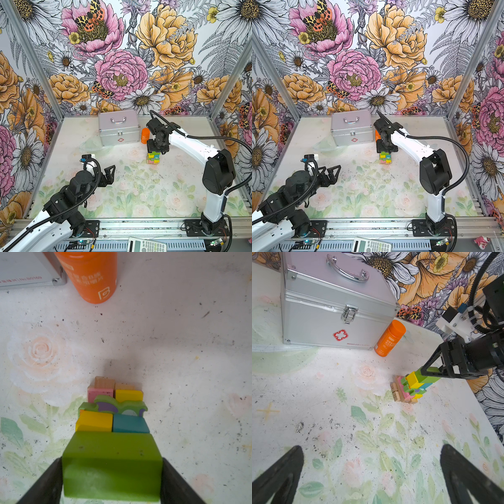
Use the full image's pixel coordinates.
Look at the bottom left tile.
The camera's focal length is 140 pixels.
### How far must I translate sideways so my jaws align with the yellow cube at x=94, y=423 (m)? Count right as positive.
-0.011

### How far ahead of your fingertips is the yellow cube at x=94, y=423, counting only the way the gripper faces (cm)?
3.0

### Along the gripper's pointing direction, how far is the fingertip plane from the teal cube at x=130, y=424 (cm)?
3.2

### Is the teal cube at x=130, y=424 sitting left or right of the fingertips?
right

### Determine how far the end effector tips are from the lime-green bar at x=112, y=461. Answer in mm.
13

